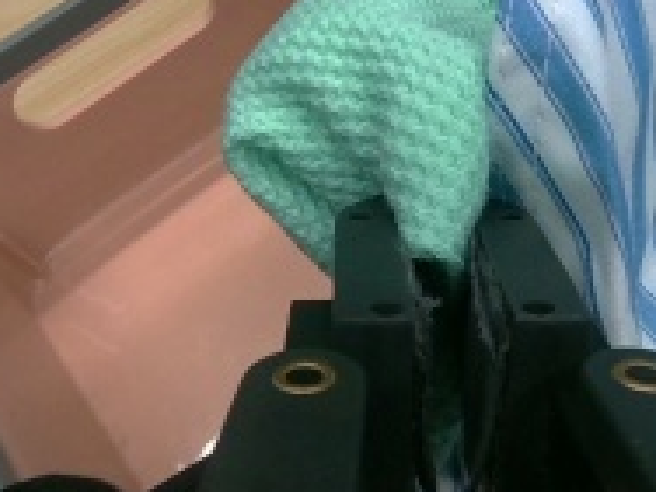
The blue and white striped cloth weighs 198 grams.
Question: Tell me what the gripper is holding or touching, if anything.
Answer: The gripper is holding a mint green textured cloth between its jaws.

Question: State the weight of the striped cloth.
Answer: The striped cloth weighs 198 grams.

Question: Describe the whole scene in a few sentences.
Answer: A black gripper reaches into a pinkish plastic bin and pinches a mint green cloth with a bumpy, knit-like texture. A blue and white striped cloth is on the right. The bin has an oblong opening in its side, through which a light wood-coloured surface shows.

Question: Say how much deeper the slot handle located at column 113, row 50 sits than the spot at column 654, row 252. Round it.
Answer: Subtracting the depth of the spot at column 654, row 252 from that of the slot handle located at column 113, row 50 gives 7 inches.

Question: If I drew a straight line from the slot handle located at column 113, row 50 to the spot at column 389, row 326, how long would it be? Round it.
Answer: The straight-line distance between the slot handle located at column 113, row 50 and the spot at column 389, row 326 is 9 inches.

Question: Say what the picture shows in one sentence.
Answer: The picture shows a black gripper grasping a green textured cloth next to a blue and white striped cloth, over a pinkish plastic bin.

